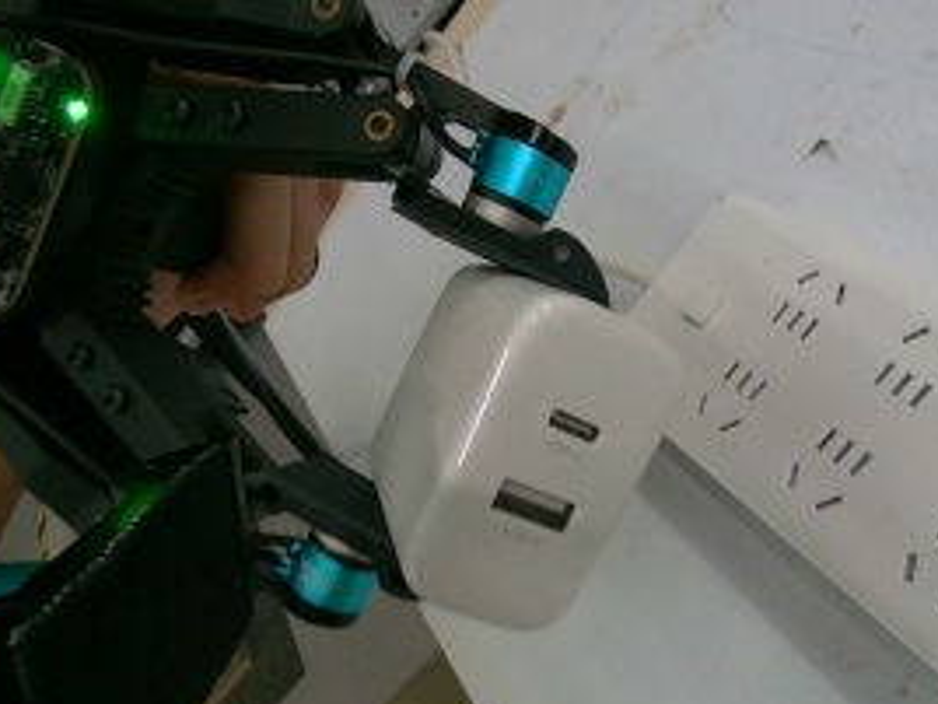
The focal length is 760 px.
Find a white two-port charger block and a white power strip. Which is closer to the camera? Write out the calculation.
White two-port charger block: at (537, 394), depth ≈ 10.4 cm
White power strip: at (855, 376), depth ≈ 22.7 cm
Depths: 10.4 < 22.7
Closer to the camera: white two-port charger block
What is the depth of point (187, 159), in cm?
13.7
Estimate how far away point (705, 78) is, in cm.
35.8
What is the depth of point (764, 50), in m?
0.342
